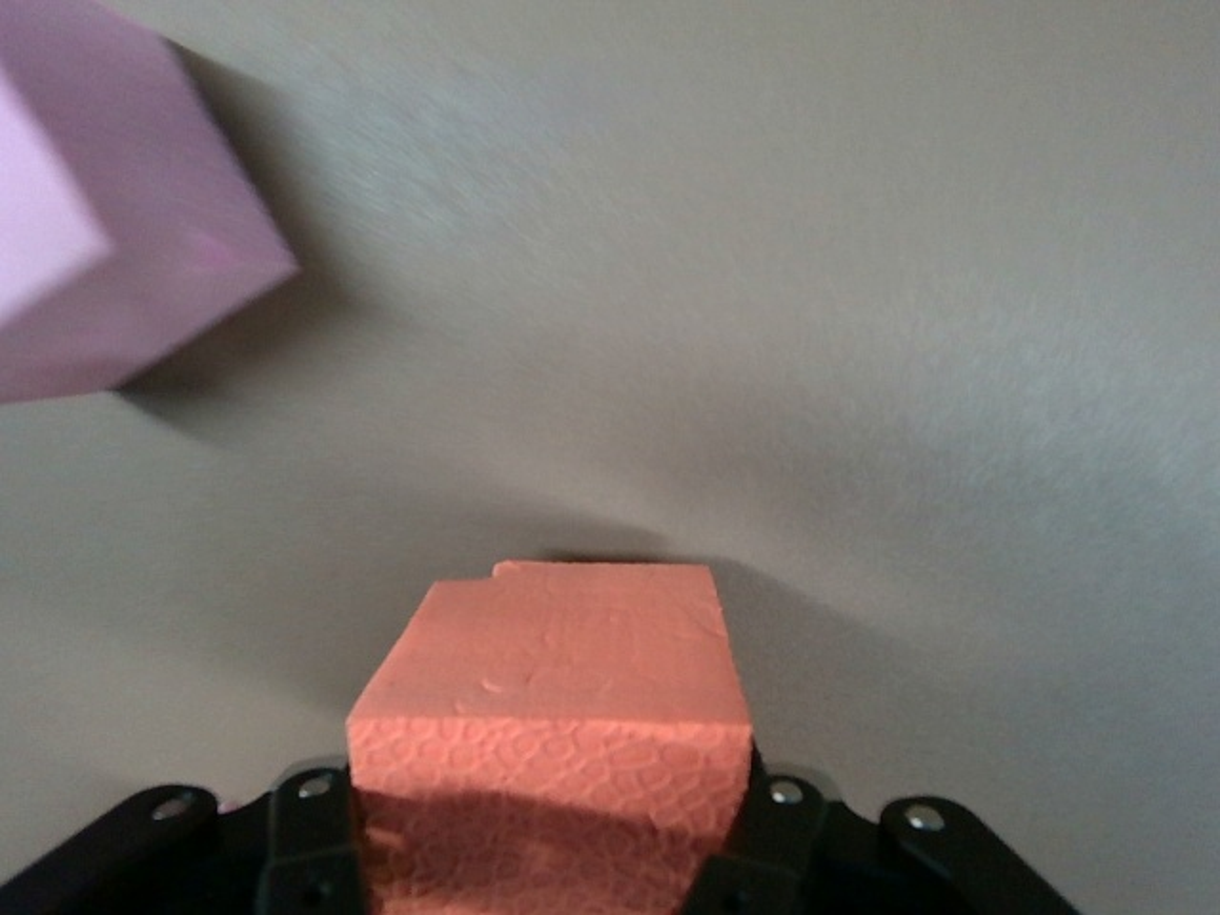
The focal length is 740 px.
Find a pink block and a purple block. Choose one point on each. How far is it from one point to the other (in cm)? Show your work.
Pink block: pixel (548, 734), depth ≈ 11.1 cm
Purple block: pixel (138, 233), depth ≈ 12.7 cm
Gap across the image ≈ 10.9 cm
Depth gap = 12.7 − 11.1 = 1.6 cm
Distance = √(gap across the image² + depth gap²) = √(10.9² + 1.6²) = 11.0 cm
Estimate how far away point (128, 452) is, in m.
0.188
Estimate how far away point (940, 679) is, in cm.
18.6
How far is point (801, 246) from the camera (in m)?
0.167
